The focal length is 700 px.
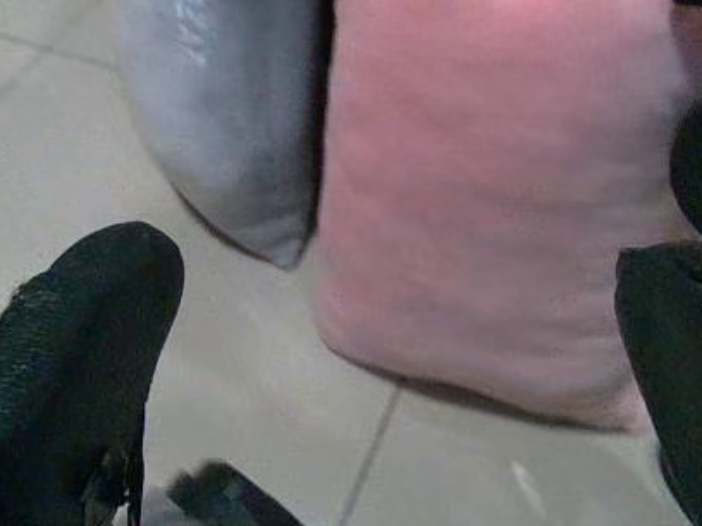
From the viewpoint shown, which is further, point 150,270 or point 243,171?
point 243,171

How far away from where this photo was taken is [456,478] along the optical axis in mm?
566

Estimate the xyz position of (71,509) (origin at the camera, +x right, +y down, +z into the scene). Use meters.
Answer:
(-0.028, 0.024, 0.071)

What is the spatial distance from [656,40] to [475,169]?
116 mm

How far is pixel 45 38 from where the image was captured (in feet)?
2.80

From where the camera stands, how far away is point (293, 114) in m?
0.52

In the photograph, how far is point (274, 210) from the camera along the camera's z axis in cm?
60.1

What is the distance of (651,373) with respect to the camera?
9.3cm

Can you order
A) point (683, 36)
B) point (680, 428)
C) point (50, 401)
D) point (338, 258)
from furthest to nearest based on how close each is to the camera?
point (338, 258) > point (683, 36) > point (680, 428) > point (50, 401)

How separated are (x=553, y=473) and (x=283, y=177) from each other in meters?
0.32

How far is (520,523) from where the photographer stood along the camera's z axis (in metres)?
0.55

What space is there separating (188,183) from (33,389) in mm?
551

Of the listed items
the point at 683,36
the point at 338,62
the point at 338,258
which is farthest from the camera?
the point at 338,258

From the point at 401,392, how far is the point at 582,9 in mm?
361

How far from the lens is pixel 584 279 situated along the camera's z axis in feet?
1.41

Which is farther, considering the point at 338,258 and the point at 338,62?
the point at 338,258

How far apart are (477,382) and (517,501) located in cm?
10.0

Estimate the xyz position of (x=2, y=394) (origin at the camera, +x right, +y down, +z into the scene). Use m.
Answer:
(-0.031, 0.012, 0.062)

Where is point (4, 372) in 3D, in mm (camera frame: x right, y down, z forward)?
(-31, 10, 64)

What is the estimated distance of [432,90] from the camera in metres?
0.39

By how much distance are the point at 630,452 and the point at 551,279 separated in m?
0.22

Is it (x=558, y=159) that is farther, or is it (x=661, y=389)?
(x=558, y=159)

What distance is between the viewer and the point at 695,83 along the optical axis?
330 millimetres
